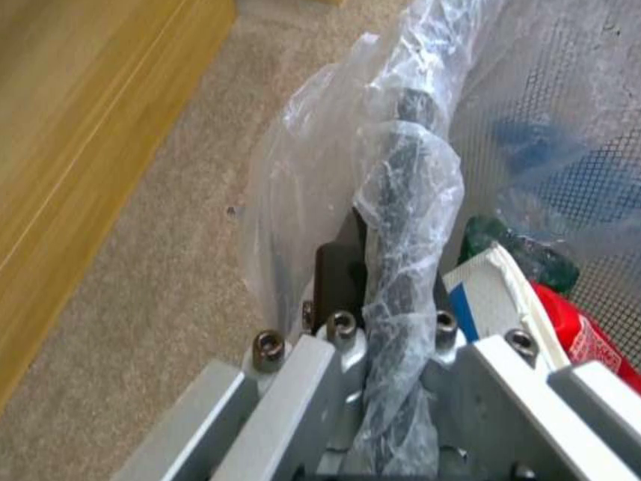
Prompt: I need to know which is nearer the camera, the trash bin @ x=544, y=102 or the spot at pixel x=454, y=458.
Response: Of the spot at pixel x=454, y=458 and the trash bin @ x=544, y=102, the one nearer the lens is the spot at pixel x=454, y=458.

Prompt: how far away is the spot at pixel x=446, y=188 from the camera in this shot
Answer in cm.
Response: From where the picture was taken, the spot at pixel x=446, y=188 is about 10.2cm away.

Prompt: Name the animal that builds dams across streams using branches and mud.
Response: The beaver

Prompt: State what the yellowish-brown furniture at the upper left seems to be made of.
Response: It seems to be made of wood.

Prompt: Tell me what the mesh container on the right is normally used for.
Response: Holding rubbish

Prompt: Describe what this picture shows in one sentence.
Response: A gripper's metal fingers are over a mesh container lined with clear plastic and holding some discarded-looking items, beside a wooden surface and a beige carpet.

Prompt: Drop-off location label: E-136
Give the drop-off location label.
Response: The drop-off location label is E-136.

